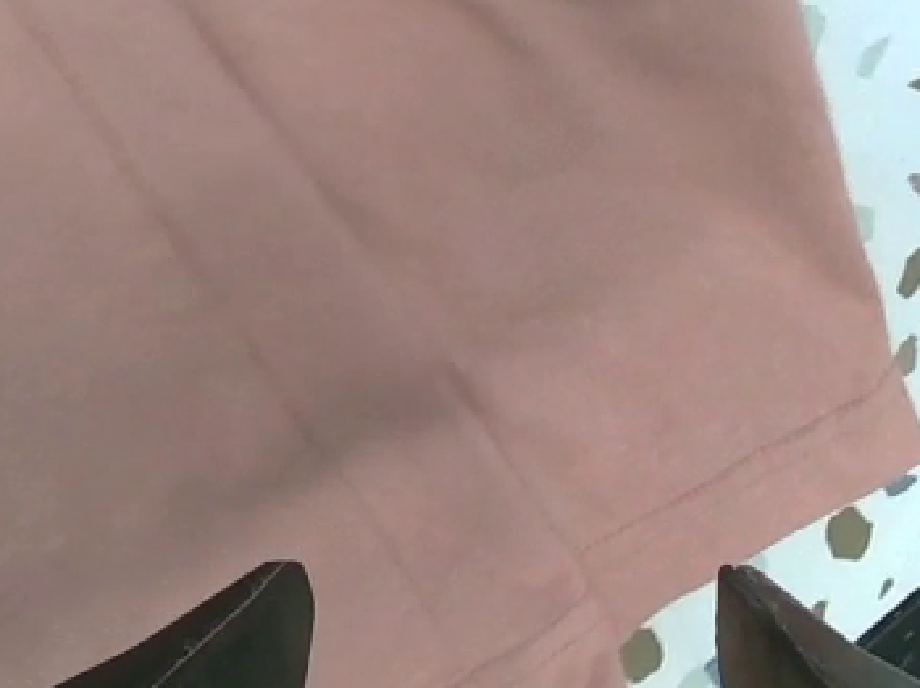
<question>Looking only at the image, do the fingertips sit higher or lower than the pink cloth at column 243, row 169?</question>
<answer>The fingertips are lower in the image.</answer>
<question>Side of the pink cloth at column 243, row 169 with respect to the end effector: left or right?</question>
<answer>Hmm, left.</answer>
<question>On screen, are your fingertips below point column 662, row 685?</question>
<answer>No.</answer>
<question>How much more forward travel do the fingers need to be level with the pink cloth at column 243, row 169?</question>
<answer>Around 0.080 meters forward.</answer>
